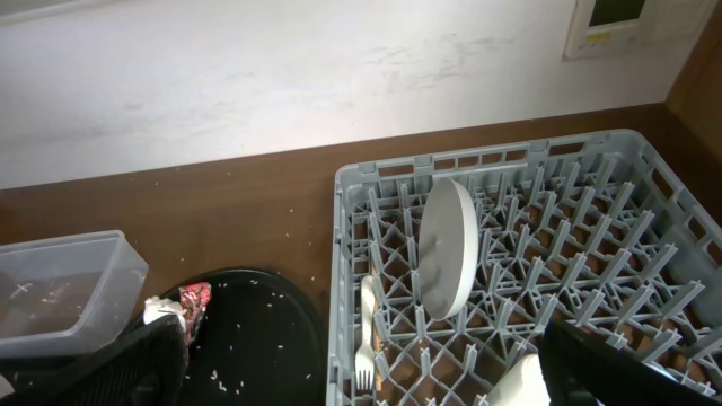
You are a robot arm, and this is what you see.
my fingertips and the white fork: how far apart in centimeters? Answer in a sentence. From the fingertips, the distance to the white fork comes to 43.4cm.
